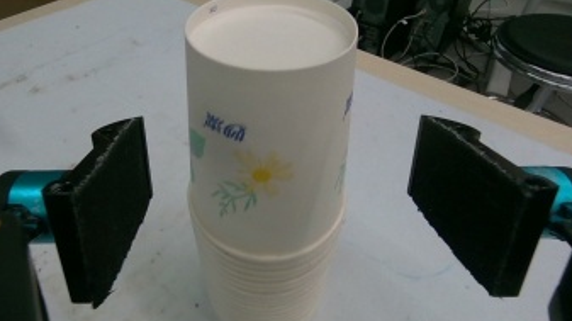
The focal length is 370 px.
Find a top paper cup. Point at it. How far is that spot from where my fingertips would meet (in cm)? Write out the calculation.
Where the fingertips would meet: pixel (280, 180), depth ≈ 11.2 cm
Top paper cup: pixel (270, 38), depth ≈ 11.3 cm
Ahead = object depth - fingertip depth = 11.3 - 11.2 = 0.1 cm
Right of the fingertips ≈ -0.3 cm
Down from the fingertips ≈ -4.3 cm
Total distance = sqrt(ahead^2 + right^2 + down^2) = sqrt(0.1^2 + (-0.3)^2 + (-4.3)^2) = 4.3 cm
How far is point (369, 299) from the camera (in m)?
0.23
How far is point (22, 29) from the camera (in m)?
0.51
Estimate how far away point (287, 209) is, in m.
0.13
